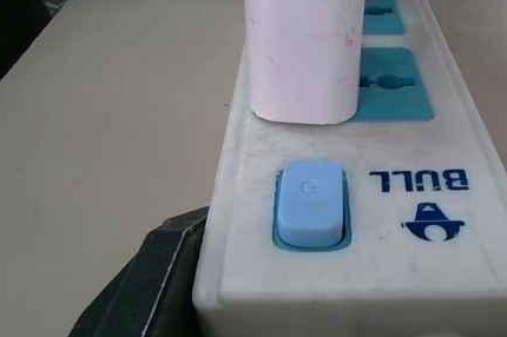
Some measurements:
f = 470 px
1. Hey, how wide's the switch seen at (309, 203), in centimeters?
1.1 cm.
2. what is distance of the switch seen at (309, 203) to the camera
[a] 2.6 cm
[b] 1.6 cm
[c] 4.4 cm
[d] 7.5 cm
d
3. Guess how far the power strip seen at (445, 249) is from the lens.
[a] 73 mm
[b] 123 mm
a
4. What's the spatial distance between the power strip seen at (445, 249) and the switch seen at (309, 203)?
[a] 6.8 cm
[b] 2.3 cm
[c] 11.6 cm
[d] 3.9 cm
b
